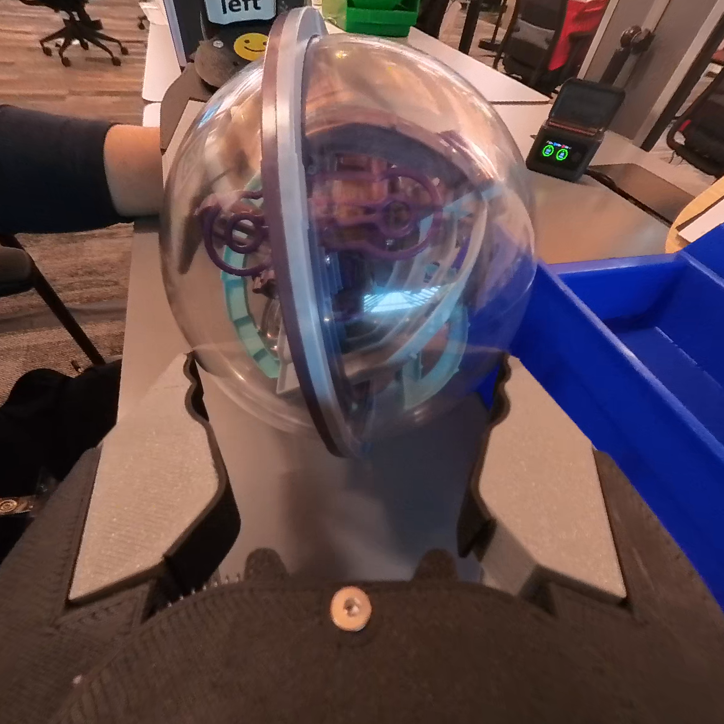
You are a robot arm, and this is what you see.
> Is it the case that the spot at [79, 211] is closer to the camera than the spot at [551, 53]? Answer yes or no.
Yes
> Does the spot at [208, 131] or the spot at [551, 63] sit farther from the camera?
It would be the spot at [551, 63].
> Could you estimate how far the spot at [560, 33] is from the camera? No need to be exact.
Looks like 208 cm.
> Find the depth of the spot at [630, 432]. No need to be exact.
Its depth is about 13 cm.
> Give the 3D distance separating the spot at [313, 512] and the spot at [208, 131]. No need to be exact.
Roughly 17 cm in a straight line.
> distance camera the spot at [313, 512]
No need to be exact.
I'd estimate 17 cm.
> Quick check: how far is the spot at [560, 33] from the spot at [630, 432]? No need to be exact.
Roughly 292 cm.
